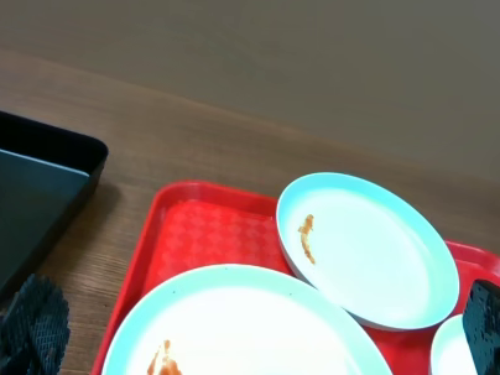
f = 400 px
The side of the gripper that the red tray at pixel column 211, row 223 is on is the left.
